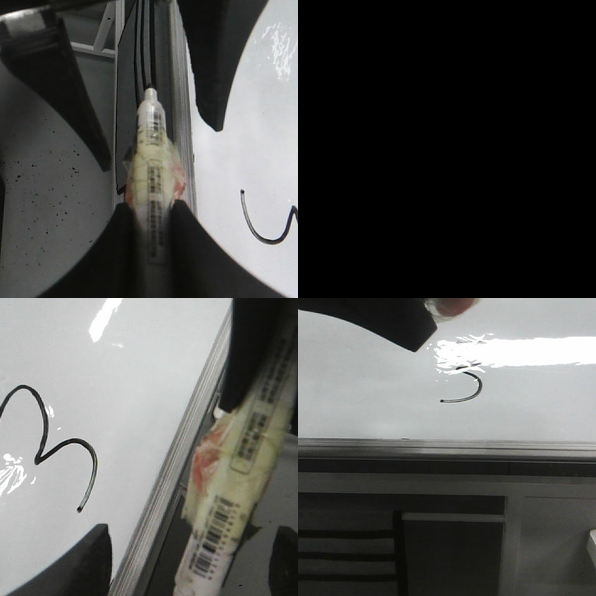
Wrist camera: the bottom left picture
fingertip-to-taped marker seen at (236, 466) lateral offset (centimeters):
right by 1.3
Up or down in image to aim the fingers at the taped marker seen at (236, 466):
up
